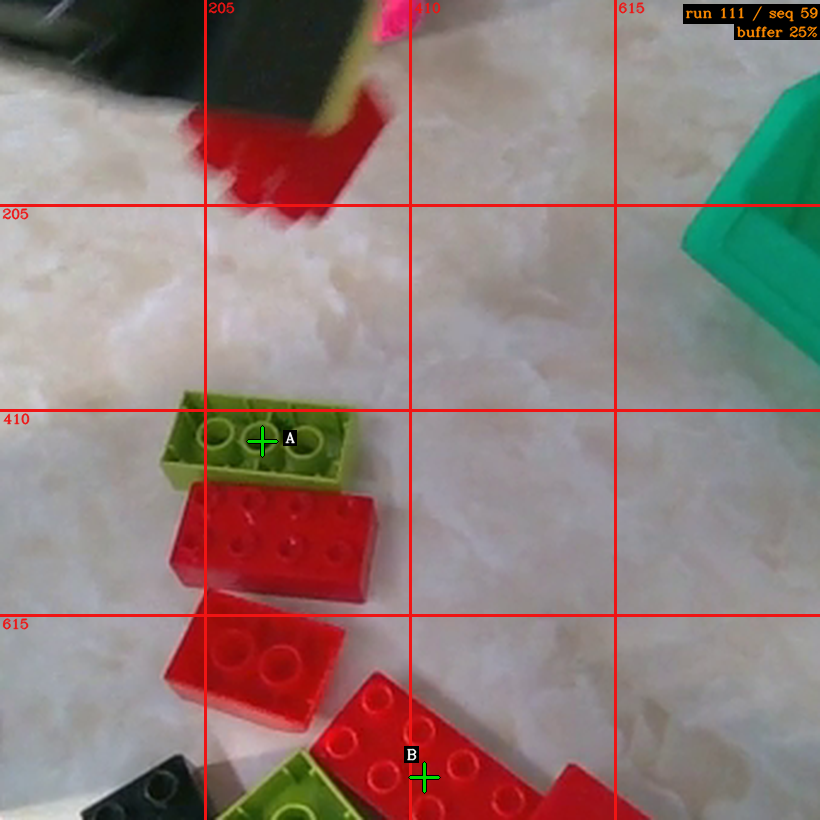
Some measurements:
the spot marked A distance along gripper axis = 24.0 centimetres
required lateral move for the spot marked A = left
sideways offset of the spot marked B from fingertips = left by 1.0 centimetres
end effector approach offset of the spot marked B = 13.5 centimetres
